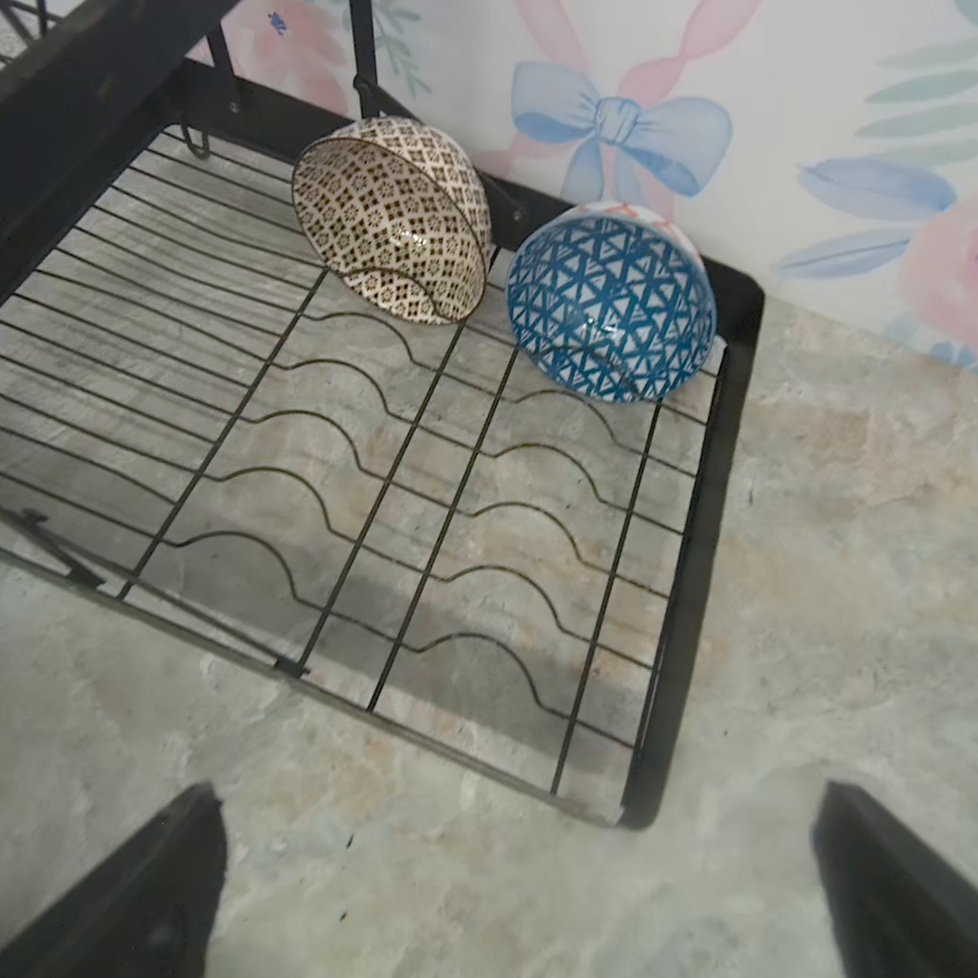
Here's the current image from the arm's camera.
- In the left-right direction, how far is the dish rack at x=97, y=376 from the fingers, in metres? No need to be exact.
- My estimate is 0.24 metres left.
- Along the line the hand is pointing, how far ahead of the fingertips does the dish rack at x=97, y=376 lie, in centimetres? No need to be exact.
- 28 centimetres in the pointing direction.
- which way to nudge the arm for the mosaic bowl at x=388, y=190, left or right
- Left, I think.
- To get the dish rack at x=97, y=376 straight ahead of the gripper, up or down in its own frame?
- The gripper should go down.
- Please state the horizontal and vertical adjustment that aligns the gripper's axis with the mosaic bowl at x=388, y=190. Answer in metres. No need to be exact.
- It's 0.08 metres left and 0.06 metres up.
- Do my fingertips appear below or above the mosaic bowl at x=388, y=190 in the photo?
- The fingertips appear below the mosaic bowl at x=388, y=190 in the photo.
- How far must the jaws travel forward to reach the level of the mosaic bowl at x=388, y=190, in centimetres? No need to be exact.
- I'd say 35 centimetres.
